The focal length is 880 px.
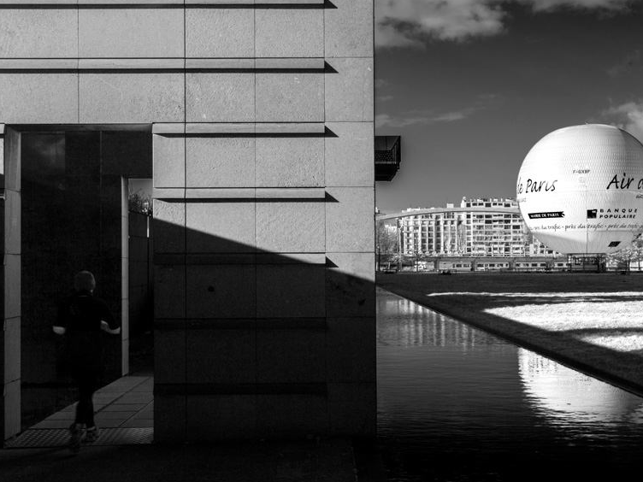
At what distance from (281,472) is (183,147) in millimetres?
3878

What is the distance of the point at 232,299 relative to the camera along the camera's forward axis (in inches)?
400

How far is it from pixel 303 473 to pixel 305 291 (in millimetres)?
2442

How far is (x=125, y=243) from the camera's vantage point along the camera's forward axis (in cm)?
1695

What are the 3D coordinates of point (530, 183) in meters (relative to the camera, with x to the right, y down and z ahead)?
(18.69, -5.16, 78.72)

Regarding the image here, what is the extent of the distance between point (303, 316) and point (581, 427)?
3705 mm

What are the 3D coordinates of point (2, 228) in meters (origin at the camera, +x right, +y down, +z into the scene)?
(-3.57, -0.14, 9.90)

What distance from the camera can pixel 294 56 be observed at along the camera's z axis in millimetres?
10172

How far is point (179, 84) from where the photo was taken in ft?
33.1

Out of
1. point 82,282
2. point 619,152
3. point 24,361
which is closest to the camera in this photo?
point 82,282

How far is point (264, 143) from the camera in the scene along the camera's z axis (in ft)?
33.4

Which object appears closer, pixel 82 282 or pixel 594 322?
pixel 82 282

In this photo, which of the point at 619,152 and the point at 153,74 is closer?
the point at 153,74

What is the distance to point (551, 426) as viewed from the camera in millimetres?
10818

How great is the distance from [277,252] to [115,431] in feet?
9.79

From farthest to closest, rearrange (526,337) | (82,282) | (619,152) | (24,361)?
(619,152), (526,337), (24,361), (82,282)

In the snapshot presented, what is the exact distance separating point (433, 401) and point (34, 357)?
8261 mm

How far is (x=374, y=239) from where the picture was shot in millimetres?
9918

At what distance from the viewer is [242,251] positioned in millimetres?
10172

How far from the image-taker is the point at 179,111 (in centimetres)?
1010

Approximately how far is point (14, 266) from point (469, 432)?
5722 mm

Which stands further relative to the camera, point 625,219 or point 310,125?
point 625,219

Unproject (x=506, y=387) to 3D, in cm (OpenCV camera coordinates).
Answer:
(297, 235, 1414)
